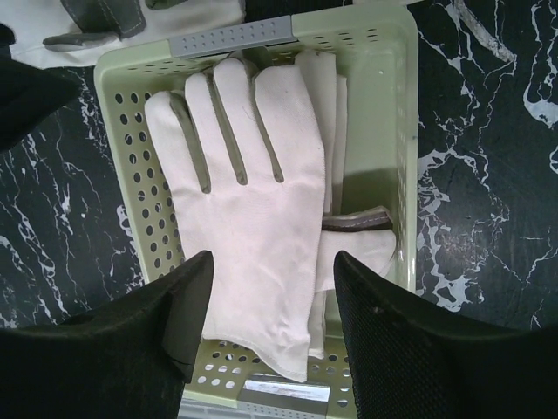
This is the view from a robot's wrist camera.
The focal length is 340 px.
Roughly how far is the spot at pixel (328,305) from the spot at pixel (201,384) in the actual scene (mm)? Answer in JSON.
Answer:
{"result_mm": 139}
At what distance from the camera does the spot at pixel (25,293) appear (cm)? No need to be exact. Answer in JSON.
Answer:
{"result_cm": 48}
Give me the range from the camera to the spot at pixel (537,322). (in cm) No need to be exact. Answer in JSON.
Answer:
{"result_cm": 28}
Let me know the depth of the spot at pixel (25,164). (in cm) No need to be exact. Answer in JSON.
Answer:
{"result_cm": 39}
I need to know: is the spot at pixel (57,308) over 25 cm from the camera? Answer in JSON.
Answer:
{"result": true}
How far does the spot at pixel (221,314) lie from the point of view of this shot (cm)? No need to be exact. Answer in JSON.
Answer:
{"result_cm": 33}
